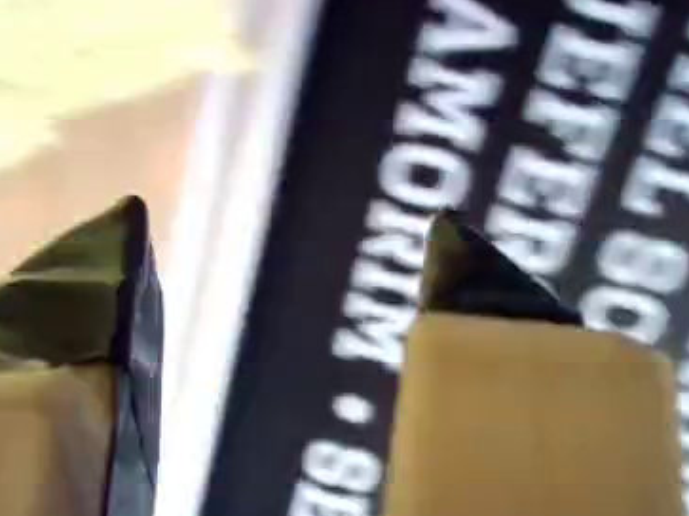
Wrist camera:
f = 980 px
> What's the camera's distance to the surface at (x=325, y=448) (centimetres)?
Approx. 41.3 centimeters
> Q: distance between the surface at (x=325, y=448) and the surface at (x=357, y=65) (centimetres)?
Approx. 16.0 centimeters
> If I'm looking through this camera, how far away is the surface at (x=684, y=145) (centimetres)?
Approx. 36.2 centimeters
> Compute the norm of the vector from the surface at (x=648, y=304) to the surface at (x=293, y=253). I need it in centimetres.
Approx. 13.9 centimeters
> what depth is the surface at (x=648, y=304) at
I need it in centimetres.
Approx. 38.0 centimeters
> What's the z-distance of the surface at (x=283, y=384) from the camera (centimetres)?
Approx. 40.6 centimeters
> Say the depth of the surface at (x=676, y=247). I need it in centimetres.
Approx. 37.2 centimeters
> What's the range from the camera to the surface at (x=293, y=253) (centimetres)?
Approx. 38.9 centimeters
